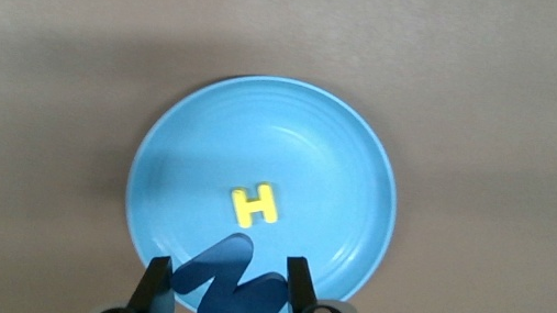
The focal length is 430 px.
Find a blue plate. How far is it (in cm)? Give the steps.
Location: (244, 133)
Edges: (136, 155), (395, 206)
Size in pixels = sqrt((395 - 136)^2 + (206 - 155)^2) = 264 px
Actual size: about 19.2 cm
Distance from the camera = focal length * actual size / size in pixels = 430 * 19.2 / 264 = 31.3 cm
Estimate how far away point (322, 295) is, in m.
0.34
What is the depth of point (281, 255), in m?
0.34
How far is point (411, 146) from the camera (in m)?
0.33
